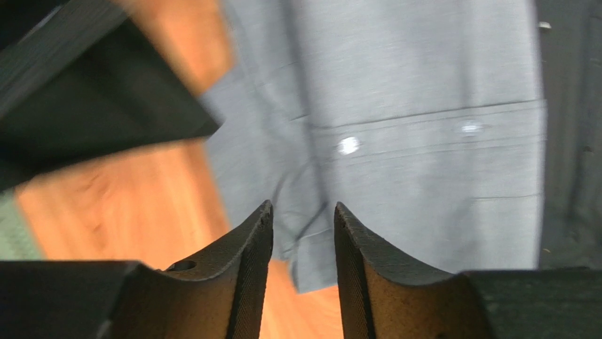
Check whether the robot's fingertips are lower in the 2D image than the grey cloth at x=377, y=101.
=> yes
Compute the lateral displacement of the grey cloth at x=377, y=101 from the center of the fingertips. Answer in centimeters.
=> right 5.6 centimeters
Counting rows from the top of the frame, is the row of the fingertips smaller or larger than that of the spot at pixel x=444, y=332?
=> smaller
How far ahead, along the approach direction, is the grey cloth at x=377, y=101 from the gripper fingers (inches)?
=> about 4.5 inches
